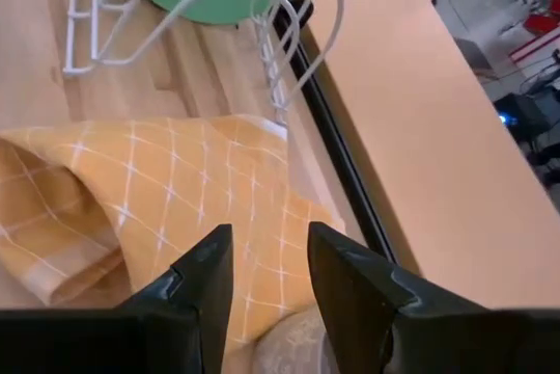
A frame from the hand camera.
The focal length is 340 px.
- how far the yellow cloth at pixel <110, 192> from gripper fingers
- 12.5 cm.
